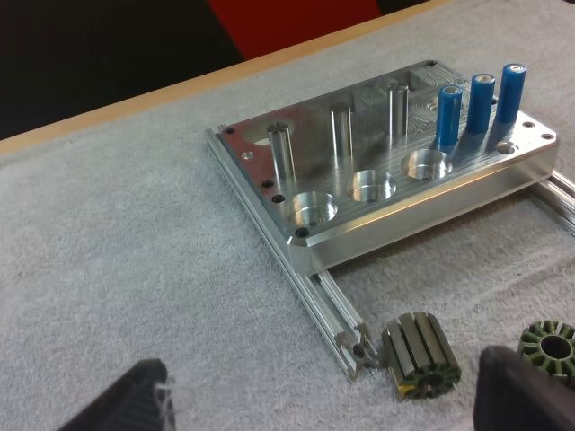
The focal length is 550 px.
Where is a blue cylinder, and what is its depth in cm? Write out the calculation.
Position in the image: (514, 72)
Opposite edges: (504, 122), (515, 64)
Span in pixels = √((515 − 504)² + (122 − 64)²) = 59 px
Real span ≈ 5.0 cm
Depth = focal length × real span / span in pixels = 550 × 5.0 / 59 = 46.6 cm
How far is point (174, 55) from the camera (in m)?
1.020
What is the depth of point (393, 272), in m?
0.435
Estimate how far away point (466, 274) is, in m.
0.425
